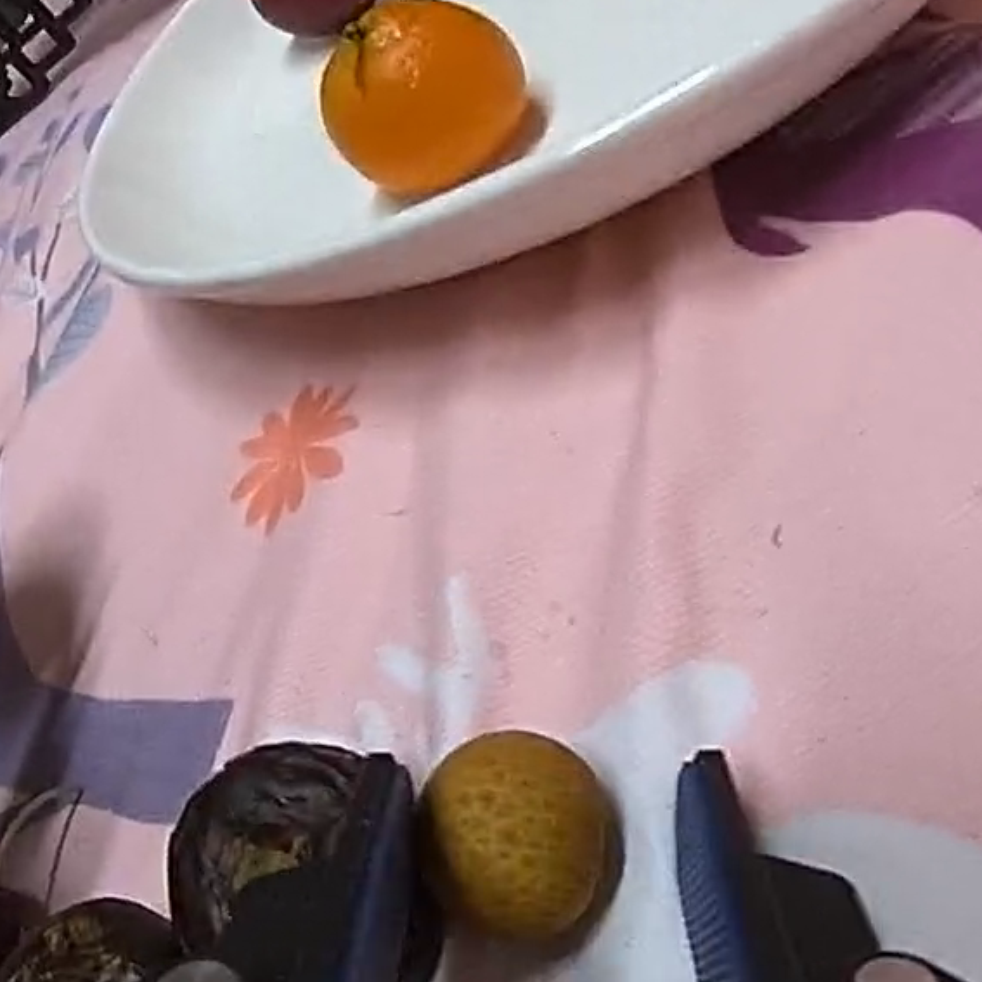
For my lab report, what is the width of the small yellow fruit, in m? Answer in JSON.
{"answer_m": 0.023}
